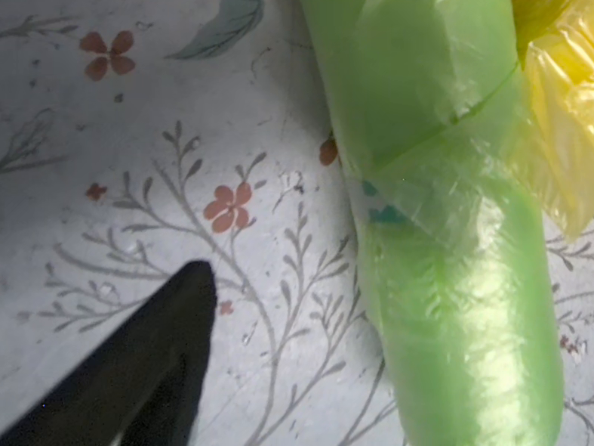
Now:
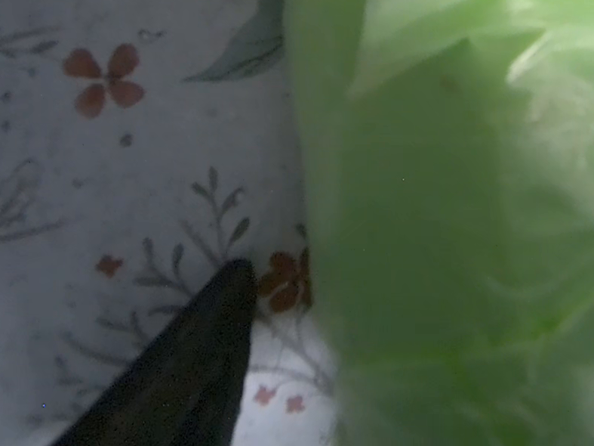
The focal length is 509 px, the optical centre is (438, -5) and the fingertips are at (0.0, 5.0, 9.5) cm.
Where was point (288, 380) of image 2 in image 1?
[224, 288]
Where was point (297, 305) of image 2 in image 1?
[232, 227]
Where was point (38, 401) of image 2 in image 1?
[28, 299]
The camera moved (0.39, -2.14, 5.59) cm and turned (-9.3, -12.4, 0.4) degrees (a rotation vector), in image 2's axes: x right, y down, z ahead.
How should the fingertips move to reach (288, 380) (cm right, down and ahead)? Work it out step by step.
In image 1: (224, 288)
Lens distortion: small
With the camera's turn undone = (224, 288) rotated by (9.3, 12.4, -0.4) degrees = (357, 174)
Parallax in y = 174 - 380 = -206 px
Pixels from centre = 174 - (-5) = 179 px
Depth = (focal length * move down - pixels from centre * move ahead) / parallax = (509 * (-2.14) - 179 * 5.59) / (-206) = (-1089.26 - 1000.61) / (-206) = -2089.87 / (-206) = 10.1 cm
Right of the camera ~ -3.0 cm
Down from the camera ~ 7.2 cm
Offset = (right, down, depth) - fingertips = (-3.0, 7.2, 10.1) - (0.0, 5.0, 9.5) = (-3.0, 2.2, 0.6) cm
Between the fingers? no
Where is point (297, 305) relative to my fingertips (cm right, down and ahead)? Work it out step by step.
In image 1: (232, 227)
Lens distortion: small
With the camera's turn undone = (232, 227) rotated by (9.3, 12.4, -0.4) degrees = (361, 124)
Parallax in y = 124 - 305 = -181 px
Pixels from centre = 124 - (-5) = 129 px
Depth = (focal length * move down - pixels from centre * move ahead) / parallax = (509 * (-2.14) - 129 * 5.59) / (-181) = (-1089.26 - 721.11) / (-181) = -1810.37 / (-181) = 10.0 cm
Right of the camera ~ -2.8 cm
Down from the camera ~ 5.7 cm
Offset = (right, down, depth) - fingertips = (-2.8, 5.7, 10.0) - (0.0, 5.0, 9.5) = (-2.8, 0.7, 0.5) cm
Between the fingers? maybe
